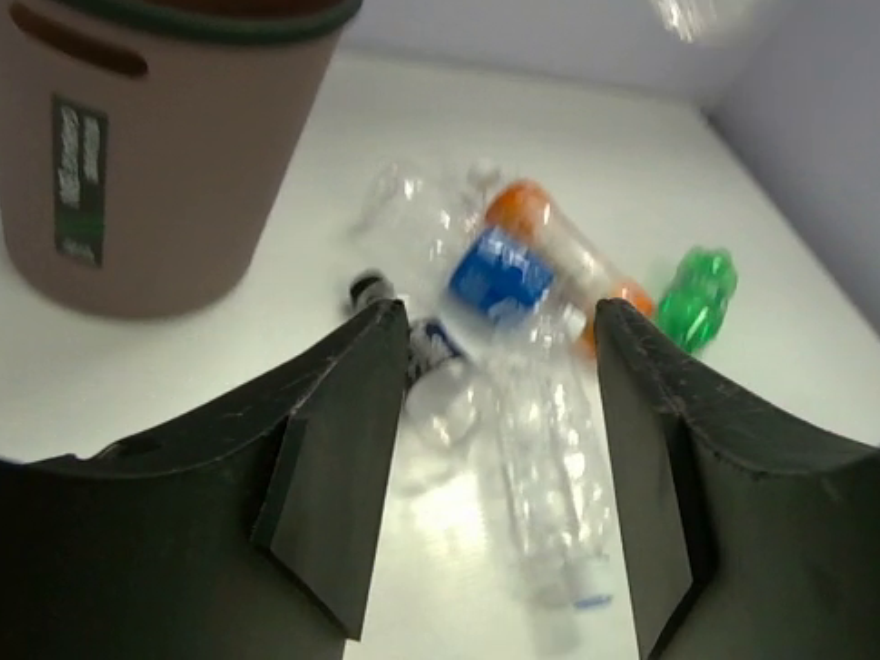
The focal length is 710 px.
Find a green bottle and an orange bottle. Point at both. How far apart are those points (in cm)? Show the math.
Green bottle: pixel (692, 307), depth ≈ 65.6 cm
Orange bottle: pixel (523, 207), depth ≈ 63.0 cm
Gap across the image ≈ 18.0 cm
Depth gap = 65.6 − 63.0 = 2.6 cm
Straight-line distance = √(gap across the image² + depth gap²) = √(18.0² + 2.6²) = 18.2 cm
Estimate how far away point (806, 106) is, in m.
1.003
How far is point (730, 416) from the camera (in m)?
0.084
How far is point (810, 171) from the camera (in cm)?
99.8
